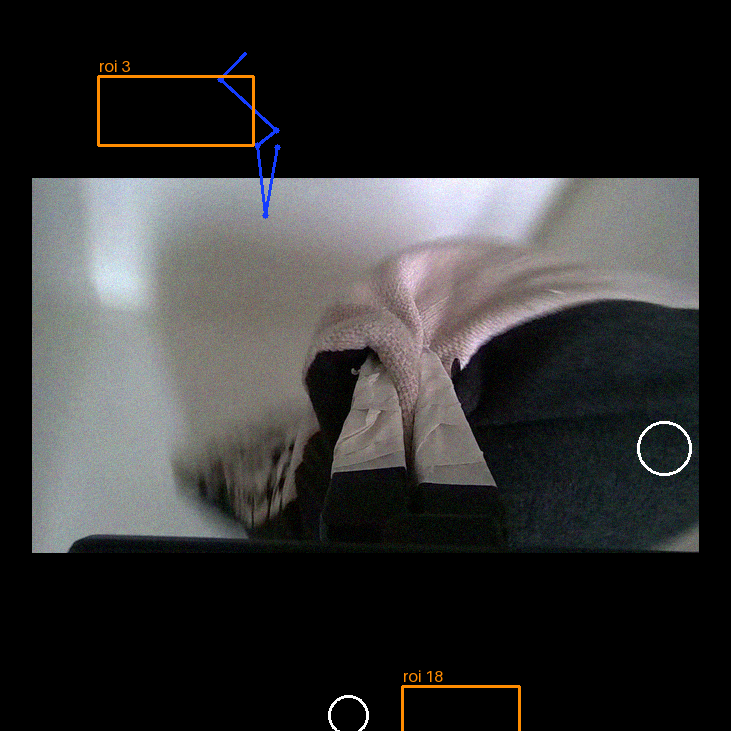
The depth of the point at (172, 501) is 11.1 inches.
